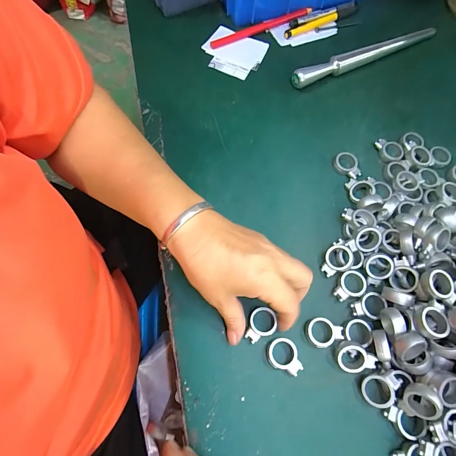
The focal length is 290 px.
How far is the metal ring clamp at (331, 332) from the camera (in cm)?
27.5
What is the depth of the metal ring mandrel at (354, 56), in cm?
39.2
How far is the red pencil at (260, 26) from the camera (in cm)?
41.0
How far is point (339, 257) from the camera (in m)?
0.292
